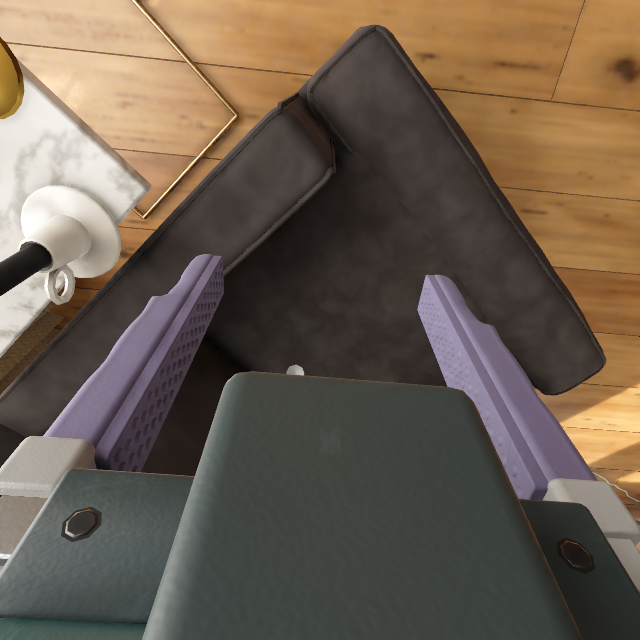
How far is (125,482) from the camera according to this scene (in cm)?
6.0

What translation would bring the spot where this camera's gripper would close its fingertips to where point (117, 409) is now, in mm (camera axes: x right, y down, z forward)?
(-44, 34, -82)

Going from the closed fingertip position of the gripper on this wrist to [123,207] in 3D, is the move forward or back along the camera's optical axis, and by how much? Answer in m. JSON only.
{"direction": "forward", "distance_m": 0.216}

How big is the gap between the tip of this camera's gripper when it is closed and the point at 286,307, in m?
0.503

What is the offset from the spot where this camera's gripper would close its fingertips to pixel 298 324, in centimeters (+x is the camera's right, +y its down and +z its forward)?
(-3.7, 2.2, 51.4)

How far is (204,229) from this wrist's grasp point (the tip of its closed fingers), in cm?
29.7

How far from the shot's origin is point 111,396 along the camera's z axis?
0.290 ft

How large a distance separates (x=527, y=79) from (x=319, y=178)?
72.8 cm

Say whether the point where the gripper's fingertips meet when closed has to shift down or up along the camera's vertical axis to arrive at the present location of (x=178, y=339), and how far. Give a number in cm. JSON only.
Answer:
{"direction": "down", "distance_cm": 2.0}

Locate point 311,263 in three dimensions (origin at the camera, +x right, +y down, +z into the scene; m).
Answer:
(-0.013, -0.087, 0.631)

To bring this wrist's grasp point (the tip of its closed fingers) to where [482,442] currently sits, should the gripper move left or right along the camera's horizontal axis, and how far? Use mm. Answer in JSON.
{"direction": "right", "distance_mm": 16}

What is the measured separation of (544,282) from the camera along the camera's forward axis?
643 mm

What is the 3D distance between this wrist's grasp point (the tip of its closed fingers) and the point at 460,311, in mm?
56

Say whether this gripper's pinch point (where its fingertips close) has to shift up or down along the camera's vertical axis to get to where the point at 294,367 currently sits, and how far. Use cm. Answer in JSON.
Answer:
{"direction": "down", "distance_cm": 2.1}

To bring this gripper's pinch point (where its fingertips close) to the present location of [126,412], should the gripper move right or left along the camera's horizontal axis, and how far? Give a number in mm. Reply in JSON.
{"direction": "left", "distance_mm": 42}

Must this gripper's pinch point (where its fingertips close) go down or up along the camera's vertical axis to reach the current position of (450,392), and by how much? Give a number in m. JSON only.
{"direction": "down", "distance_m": 0.024}

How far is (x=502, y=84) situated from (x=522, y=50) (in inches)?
2.58

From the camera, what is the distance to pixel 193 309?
126mm

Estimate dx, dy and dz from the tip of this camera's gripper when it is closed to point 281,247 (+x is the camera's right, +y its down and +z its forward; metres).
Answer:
(-0.060, -0.095, 0.453)

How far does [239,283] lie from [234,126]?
456mm
